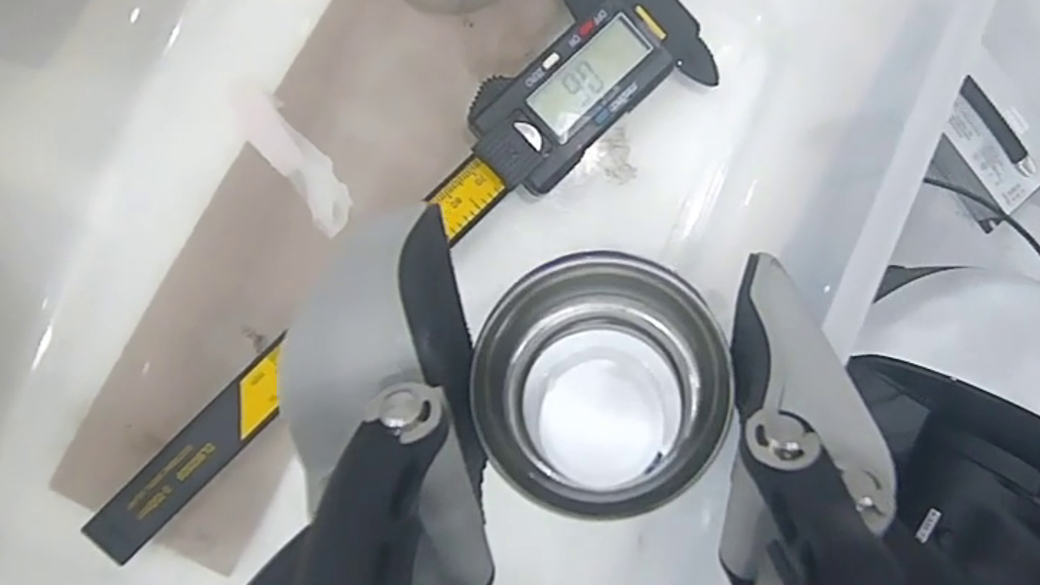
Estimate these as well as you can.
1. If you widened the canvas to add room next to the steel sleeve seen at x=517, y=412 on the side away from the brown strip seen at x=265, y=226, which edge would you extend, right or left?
right
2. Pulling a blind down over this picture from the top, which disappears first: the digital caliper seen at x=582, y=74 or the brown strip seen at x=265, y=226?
the digital caliper
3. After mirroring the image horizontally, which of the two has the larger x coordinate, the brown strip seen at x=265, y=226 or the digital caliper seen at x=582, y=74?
the brown strip
